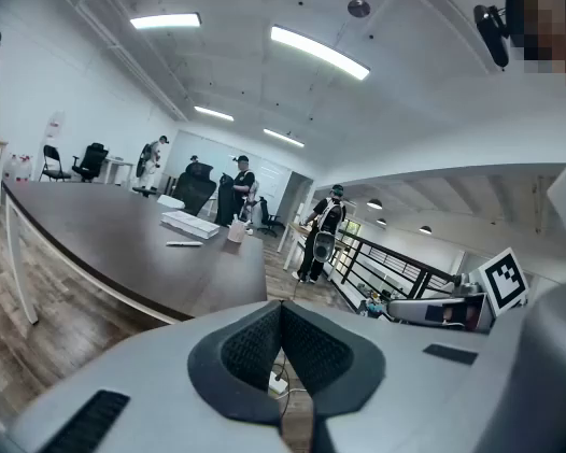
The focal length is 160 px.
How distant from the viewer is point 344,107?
335.4 cm

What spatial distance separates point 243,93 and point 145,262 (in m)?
5.392

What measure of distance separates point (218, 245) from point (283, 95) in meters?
4.652

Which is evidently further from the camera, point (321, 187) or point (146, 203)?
point (321, 187)

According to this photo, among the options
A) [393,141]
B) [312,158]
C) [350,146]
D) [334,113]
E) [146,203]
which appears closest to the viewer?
[146,203]

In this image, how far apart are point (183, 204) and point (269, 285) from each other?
4.753 feet

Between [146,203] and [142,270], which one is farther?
[146,203]

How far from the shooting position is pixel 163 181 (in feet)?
15.532

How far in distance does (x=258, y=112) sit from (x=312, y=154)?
231.4 cm

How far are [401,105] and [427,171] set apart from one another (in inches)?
68.57

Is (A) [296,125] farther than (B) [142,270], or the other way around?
(A) [296,125]

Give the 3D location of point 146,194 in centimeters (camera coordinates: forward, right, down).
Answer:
(129.2, -133.0, -30.8)

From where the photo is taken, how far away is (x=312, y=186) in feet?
18.658

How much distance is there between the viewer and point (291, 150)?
5292 mm

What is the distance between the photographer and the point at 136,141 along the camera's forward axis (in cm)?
316.7

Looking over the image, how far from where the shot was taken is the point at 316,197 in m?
6.006

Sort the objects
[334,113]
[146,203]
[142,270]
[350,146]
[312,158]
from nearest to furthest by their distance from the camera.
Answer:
[142,270] < [146,203] < [334,113] < [350,146] < [312,158]

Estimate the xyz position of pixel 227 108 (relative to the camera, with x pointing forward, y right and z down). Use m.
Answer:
(4.613, -1.882, -4.038)

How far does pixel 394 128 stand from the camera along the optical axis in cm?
269.4

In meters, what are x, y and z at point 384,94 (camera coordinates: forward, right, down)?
(2.458, 2.120, -2.718)

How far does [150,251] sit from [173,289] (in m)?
0.190

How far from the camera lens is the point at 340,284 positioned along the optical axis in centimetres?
288.8

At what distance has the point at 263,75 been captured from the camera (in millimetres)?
3019
